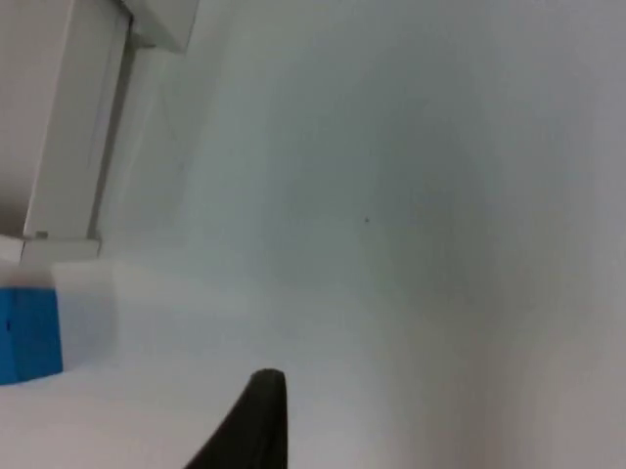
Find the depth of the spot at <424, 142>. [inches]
13.3in
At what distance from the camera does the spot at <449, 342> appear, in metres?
0.321m
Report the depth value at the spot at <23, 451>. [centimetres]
33.6cm
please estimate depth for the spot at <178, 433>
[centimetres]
32.9cm
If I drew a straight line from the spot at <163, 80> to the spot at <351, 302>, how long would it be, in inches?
6.8in
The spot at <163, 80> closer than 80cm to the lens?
yes
